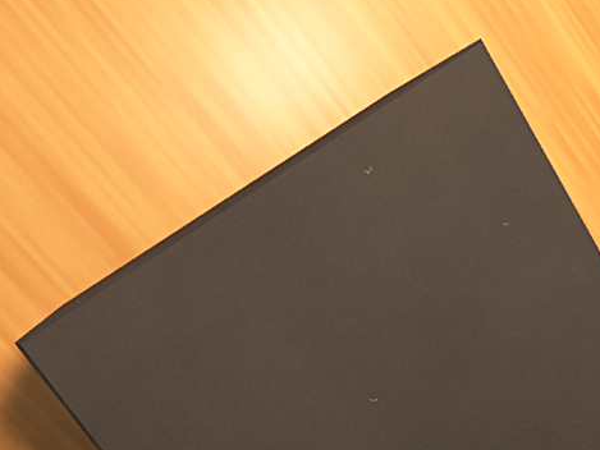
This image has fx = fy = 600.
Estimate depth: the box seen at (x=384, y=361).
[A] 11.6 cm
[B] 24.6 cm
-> [A] 11.6 cm
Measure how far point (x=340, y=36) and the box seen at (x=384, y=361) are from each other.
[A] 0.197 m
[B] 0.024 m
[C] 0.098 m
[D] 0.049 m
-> [C] 0.098 m
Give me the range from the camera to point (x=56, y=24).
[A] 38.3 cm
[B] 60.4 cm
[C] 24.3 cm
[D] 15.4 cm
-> [D] 15.4 cm
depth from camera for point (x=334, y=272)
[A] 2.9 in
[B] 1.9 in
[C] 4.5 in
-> [C] 4.5 in
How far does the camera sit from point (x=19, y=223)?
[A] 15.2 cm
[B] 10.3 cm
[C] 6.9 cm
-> [A] 15.2 cm
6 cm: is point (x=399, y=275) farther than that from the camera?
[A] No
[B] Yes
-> [B] Yes
